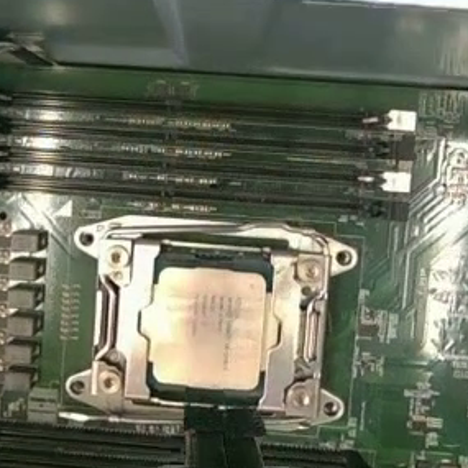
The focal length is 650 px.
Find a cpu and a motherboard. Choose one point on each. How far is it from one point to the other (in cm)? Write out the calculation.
Cpu: at (209, 335), depth ≈ 23.5 cm
Motherboard: at (447, 345), depth ≈ 23.9 cm
Gap in the image plane ≈ 8.8 cm
Depth gap = 23.9 - 23.5 = 0.4 cm
Total distance = √(gap in the image plane² + depth gap²) = √(8.8² + 0.4²) = 8.8 cm
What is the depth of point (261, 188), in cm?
23.8
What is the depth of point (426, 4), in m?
0.087
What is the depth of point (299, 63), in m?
0.209
